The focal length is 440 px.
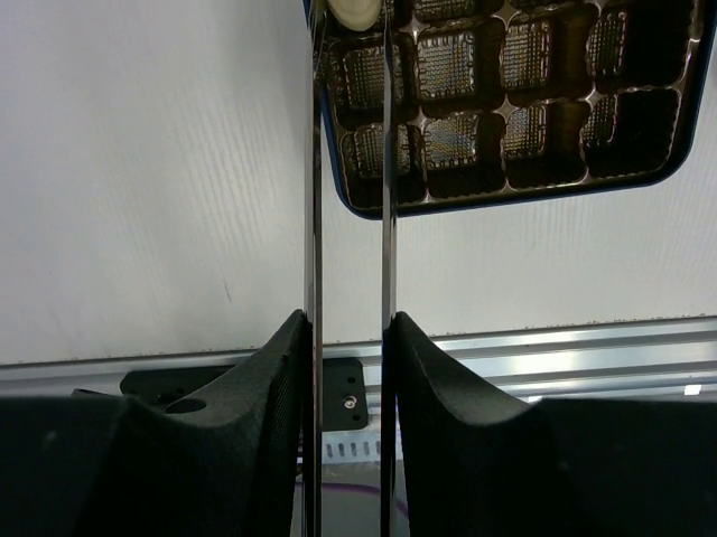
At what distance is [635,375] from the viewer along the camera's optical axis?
0.357 metres

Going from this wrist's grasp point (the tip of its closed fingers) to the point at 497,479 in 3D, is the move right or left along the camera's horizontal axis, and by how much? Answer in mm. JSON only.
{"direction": "right", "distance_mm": 19}

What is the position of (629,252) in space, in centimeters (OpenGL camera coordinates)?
(19.1, 1.3, -30.9)

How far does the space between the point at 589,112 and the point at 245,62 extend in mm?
192

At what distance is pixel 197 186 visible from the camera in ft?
0.954

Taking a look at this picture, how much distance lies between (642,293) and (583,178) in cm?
14.5

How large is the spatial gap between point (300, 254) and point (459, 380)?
0.234 meters

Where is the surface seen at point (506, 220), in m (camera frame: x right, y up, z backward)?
(0.100, 0.034, -0.300)

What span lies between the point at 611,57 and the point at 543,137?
5.4 centimetres

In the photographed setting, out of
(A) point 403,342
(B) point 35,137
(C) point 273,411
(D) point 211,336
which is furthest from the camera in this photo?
(D) point 211,336

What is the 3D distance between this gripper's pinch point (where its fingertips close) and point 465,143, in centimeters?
16.3

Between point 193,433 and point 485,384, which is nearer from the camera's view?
point 193,433

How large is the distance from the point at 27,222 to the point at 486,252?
32.2 centimetres

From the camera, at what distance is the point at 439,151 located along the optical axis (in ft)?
0.883

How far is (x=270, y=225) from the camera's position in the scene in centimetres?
30.2

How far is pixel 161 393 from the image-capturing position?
362mm

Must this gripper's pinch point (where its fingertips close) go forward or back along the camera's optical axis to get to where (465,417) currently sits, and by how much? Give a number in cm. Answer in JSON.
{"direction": "back", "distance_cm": 8.6}

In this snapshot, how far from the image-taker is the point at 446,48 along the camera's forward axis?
23.3cm

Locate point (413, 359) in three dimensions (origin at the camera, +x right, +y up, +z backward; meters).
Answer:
(0.013, -0.021, -0.102)

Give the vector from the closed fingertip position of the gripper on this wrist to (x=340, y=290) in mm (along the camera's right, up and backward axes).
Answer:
(-11, 4, -175)

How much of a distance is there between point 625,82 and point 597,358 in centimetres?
21.4

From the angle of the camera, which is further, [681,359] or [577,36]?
[681,359]

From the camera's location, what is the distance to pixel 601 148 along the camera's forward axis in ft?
0.869

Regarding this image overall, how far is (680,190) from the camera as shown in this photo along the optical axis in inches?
11.37

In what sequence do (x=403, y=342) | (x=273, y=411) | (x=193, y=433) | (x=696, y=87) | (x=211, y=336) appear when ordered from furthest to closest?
1. (x=211, y=336)
2. (x=696, y=87)
3. (x=403, y=342)
4. (x=273, y=411)
5. (x=193, y=433)

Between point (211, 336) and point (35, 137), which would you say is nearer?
point (35, 137)

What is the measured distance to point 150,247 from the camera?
0.311 meters
